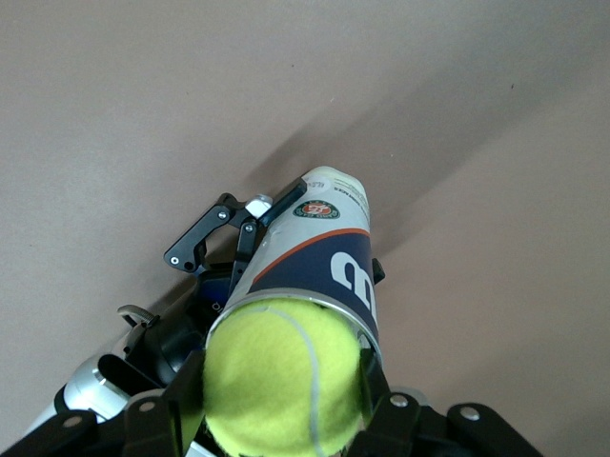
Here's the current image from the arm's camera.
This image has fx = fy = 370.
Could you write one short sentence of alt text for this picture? A yellow-green tennis ball shows at the end of a white and navy can between black robotic gripper parts, against a plain beige-grey surface.
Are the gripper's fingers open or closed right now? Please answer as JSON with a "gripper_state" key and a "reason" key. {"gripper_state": "open", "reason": "the black fingers are spread apart with an object between them, rather than touching each other"}
Which is nearer to us in this shot, the spot at pixel (x=502, y=158) or the spot at pixel (x=202, y=270)? The spot at pixel (x=202, y=270)
Would you say the spot at pixel (x=123, y=89) or the yellow-green tennis ball @ (x=278, y=379) is farther from the camera? The spot at pixel (x=123, y=89)
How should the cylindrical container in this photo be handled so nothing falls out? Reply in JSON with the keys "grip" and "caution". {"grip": "hold it around its sides with gentle, even pressure", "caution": "keep the end where the ball shows from tipping downward, as the ball could roll out"}
Quick one: depth of the tennis ball can @ (x=315, y=257) (inches)? 6.5 in
Checking: how far is the yellow-green tennis ball @ (x=278, y=379) from the spot at pixel (x=174, y=417) (inches)? 1.4 in
